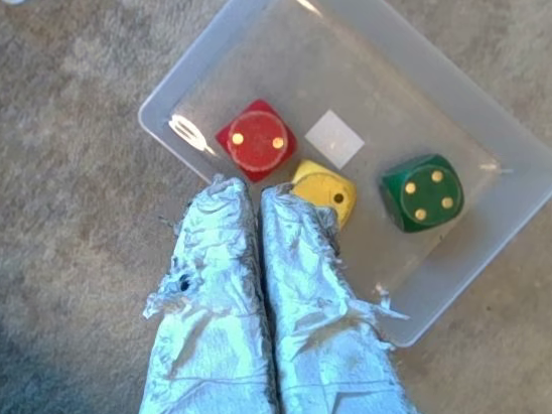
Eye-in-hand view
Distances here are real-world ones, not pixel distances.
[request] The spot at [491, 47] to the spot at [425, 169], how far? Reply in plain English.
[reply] The segment joining the spot at [491, 47] and the spot at [425, 169] has a length of 12.7cm.
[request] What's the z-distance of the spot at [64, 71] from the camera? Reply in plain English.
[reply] Looking through the camera, the spot at [64, 71] is about 52.2cm away.
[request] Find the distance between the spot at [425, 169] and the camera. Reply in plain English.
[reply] Measured from the camera, the spot at [425, 169] is 50.0cm away.
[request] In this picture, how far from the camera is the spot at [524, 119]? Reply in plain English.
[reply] The range from the camera to the spot at [524, 119] is 55.9cm.
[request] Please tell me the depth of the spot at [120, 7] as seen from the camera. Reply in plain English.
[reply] From the viewpoint of this photo, the spot at [120, 7] is 52.2cm away.
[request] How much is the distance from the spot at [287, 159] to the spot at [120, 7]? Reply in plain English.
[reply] The actual distance between the spot at [287, 159] and the spot at [120, 7] is close to 18.1cm.
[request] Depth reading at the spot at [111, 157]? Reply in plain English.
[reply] The distance from the camera to the spot at [111, 157] is 53.1cm.
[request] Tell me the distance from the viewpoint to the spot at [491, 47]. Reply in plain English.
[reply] The depth at the spot at [491, 47] is 55.2cm.
